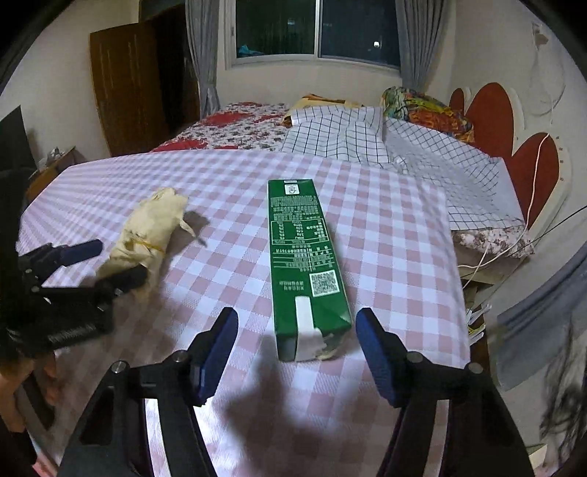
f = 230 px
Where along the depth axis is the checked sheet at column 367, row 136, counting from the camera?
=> Approx. 0.858 meters
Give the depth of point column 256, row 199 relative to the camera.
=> Approx. 0.251 meters
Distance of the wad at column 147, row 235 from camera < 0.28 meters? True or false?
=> True
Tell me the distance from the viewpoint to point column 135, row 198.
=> Approx. 0.264 meters
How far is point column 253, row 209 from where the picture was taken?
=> Approx. 0.238 meters
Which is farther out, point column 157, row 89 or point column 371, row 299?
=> Point column 157, row 89
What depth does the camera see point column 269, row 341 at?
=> Approx. 0.144 meters
